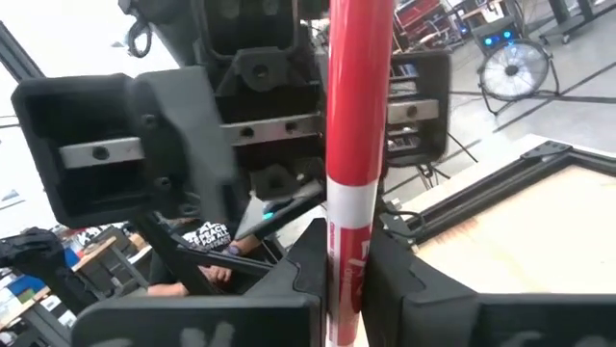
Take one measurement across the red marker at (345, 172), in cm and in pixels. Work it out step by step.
True size: about 1.1 cm
Edges: (326, 172), (380, 174)
Apparent size = sqrt((380 - 326)^2 + (174 - 172)^2) = 54 px
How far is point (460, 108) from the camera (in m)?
3.545
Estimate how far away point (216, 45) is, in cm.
14.5
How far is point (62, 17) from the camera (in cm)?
305.1
